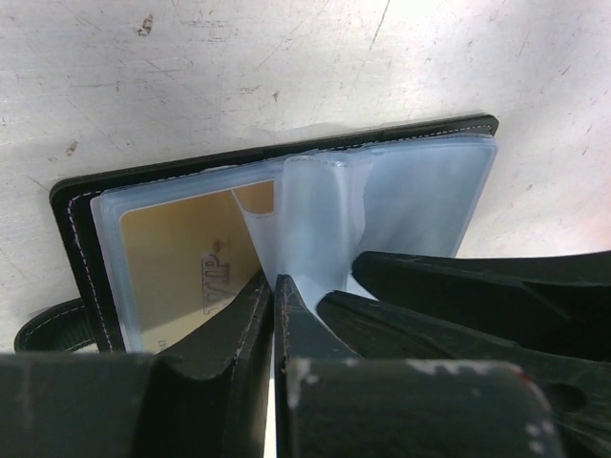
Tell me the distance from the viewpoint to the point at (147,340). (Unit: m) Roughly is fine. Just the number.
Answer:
0.14
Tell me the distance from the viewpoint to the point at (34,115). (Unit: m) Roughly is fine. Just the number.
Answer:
0.09
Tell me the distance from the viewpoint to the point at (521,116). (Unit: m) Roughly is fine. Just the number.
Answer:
0.18
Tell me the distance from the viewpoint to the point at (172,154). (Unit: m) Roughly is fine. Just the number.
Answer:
0.11
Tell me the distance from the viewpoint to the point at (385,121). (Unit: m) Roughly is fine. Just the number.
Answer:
0.14
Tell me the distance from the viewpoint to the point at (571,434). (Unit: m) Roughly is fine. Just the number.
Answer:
0.09
